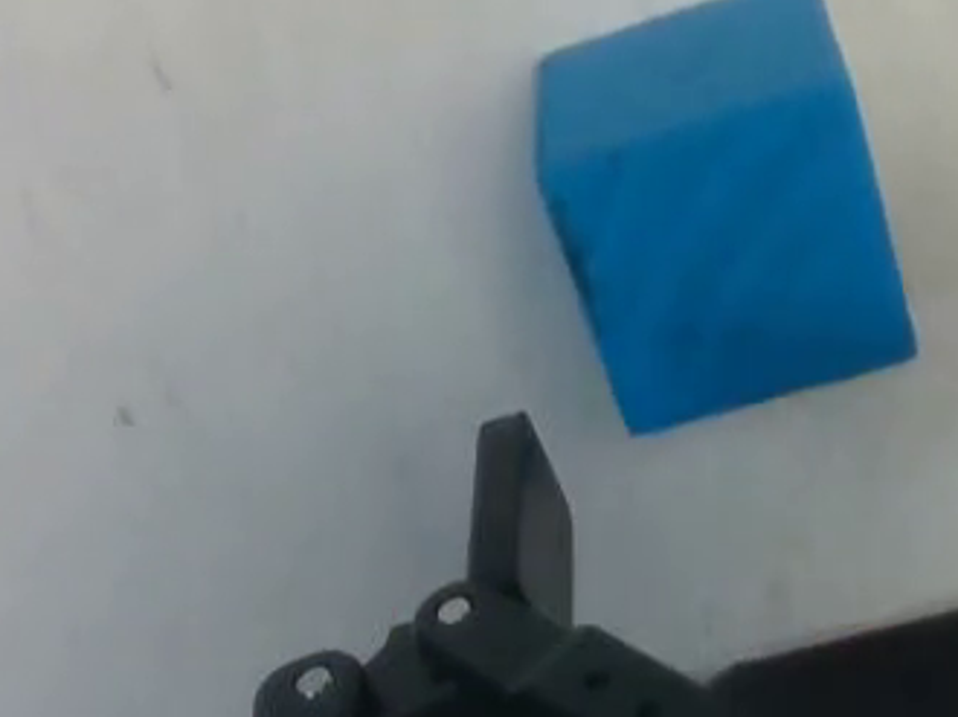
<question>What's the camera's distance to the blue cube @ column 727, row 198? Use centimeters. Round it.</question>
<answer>26 cm</answer>
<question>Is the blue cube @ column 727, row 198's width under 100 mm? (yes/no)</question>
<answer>yes</answer>
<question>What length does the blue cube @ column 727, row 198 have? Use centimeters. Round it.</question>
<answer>7 cm</answer>
